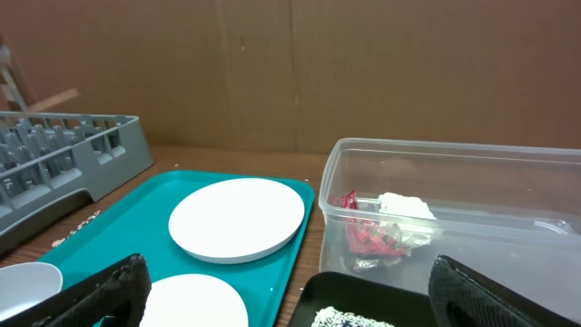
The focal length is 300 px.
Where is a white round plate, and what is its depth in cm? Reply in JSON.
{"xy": [237, 219], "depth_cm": 41.8}
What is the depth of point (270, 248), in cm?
34.7
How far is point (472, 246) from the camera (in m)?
0.247
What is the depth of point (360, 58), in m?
0.533
